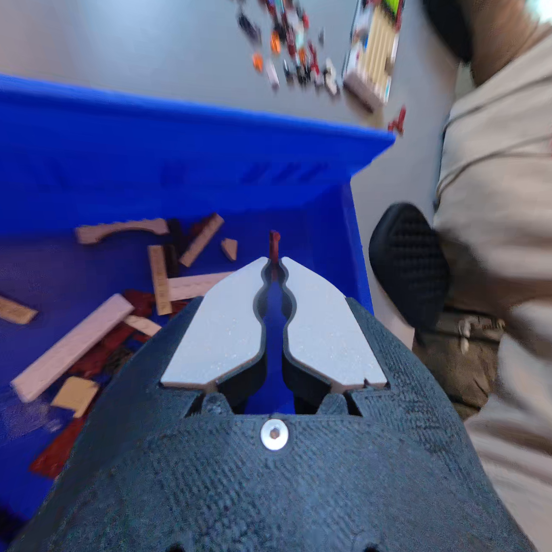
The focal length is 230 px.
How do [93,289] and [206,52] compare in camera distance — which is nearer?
[93,289]

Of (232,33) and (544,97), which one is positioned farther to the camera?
(544,97)

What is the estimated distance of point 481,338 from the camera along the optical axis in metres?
1.844

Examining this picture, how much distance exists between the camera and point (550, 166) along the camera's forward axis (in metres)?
0.250

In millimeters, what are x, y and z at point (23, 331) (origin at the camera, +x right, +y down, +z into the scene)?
(-140, 30, 128)

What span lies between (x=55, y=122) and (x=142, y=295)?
104 millimetres

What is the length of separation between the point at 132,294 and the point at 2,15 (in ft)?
0.561

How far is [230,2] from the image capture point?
20.4 centimetres

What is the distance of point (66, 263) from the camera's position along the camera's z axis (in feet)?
0.455

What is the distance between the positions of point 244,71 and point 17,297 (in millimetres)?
241

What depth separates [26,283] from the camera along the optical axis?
12.9 centimetres

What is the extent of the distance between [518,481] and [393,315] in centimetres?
17.3

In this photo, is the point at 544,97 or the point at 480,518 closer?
the point at 480,518

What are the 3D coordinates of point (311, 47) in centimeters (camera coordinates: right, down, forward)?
(3.8, -24.5, 24.8)

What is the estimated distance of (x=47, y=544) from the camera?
3.7 cm

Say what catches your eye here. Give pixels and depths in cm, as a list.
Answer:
- blue bin (185,155): 10.4 cm

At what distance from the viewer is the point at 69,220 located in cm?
13.0

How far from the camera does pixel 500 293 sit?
0.911ft
